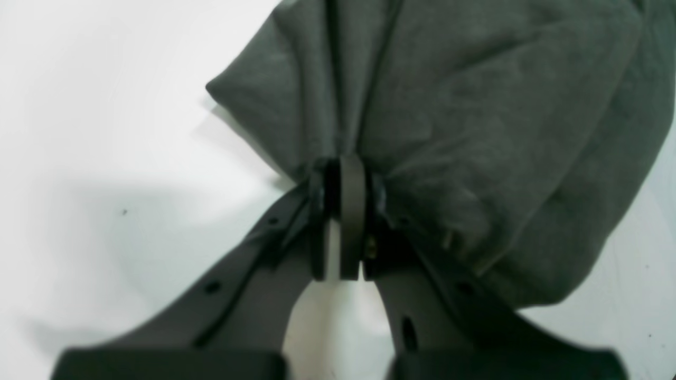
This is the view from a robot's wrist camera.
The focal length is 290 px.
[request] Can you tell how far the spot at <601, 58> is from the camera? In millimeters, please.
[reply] That's 119 mm.
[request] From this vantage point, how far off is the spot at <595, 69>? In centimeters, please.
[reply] 11.9 cm from the camera.
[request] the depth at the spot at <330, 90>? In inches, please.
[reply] It's roughly 4.5 in from the lens.
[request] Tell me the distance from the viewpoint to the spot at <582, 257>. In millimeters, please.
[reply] The camera is 116 mm from the spot at <582, 257>.
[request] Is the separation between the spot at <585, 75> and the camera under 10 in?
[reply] Yep
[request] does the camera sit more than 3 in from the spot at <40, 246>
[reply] Yep
